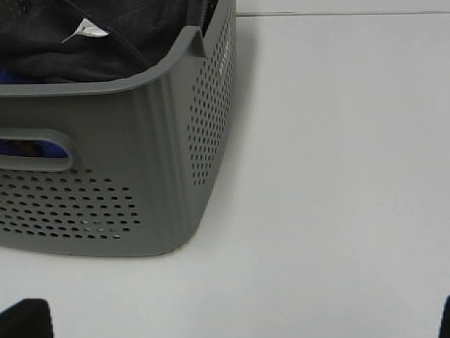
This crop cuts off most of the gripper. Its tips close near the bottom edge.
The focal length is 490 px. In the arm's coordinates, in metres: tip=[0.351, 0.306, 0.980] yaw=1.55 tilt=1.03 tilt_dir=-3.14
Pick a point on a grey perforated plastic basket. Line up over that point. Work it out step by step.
Grey perforated plastic basket: at (130, 176)
Spot straight below the gripper: below the picture
Gap right in the picture ≈ -0.082 m
Gap up in the picture ≈ 0.174 m
Picture right, in the arm's axes = (cos(yaw), sin(yaw)) = (cos(1.55), sin(1.55)) = (0.021, 1.000)
Picture up, in the arm's axes = (-sin(yaw), cos(yaw)) = (-1.000, 0.021)
Move = gap right · picture right + gap up · picture up = -0.082 · (0.021, 1.000) + 0.174 · (-1.000, 0.021) = (-0.176, -0.078) m
Target = tip + move = (0.351, 0.306) + (-0.176, -0.078) = (0.175, 0.228) m
Distance to move = √((-0.176)² + (-0.078)²) = 0.193 m
Lined up to begin with (within 0.02 m)? 0.193 ≥ 0.02, so no
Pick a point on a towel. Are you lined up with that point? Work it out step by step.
Towel: at (146, 33)
Spot straight below the gripper: below the picture
Gap right in the picture ≈ -0.092 m
Gap up in the picture ≈ 0.343 m
Picture right, in the arm's axes = (cos(yaw), sin(yaw)) = (cos(1.55), sin(1.55)) = (0.021, 1.000)
Picture up, in the arm's axes = (-sin(yaw), cos(yaw)) = (-1.000, 0.021)
Move = gap right · picture right + gap up · picture up = -0.092 · (0.021, 1.000) + 0.343 · (-1.000, 0.021) = (-0.345, -0.085) m
Target = tip + move = (0.351, 0.306) + (-0.345, -0.085) = (0.006, 0.221) m
Distance to move = √((-0.345)² + (-0.085)²) = 0.355 m
Lined up (within 0.02 m)? 0.355 ≥ 0.02, so no
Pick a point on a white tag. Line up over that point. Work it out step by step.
White tag: at (88, 29)
Spot straight below the gripper: below the picture
Gap right in the picture ≈ -0.137 m
Gap up in the picture ≈ 0.325 m
Picture right, in the arm's axes = (cos(yaw), sin(yaw)) = (cos(1.55), sin(1.55)) = (0.021, 1.000)
Picture up, in the arm's axes = (-sin(yaw), cos(yaw)) = (-1.000, 0.021)
Move = gap right · picture right + gap up · picture up = -0.137 · (0.021, 1.000) + 0.325 · (-1.000, 0.021) = (-0.328, -0.130) m
Target = tip + move = (0.351, 0.306) + (-0.328, -0.130) = (0.023, 0.176) m
Distance to move = √((-0.328)² + (-0.130)²) = 0.353 m
Lined up to begin with (within 0.02 m)? 0.353 ≥ 0.02, so no
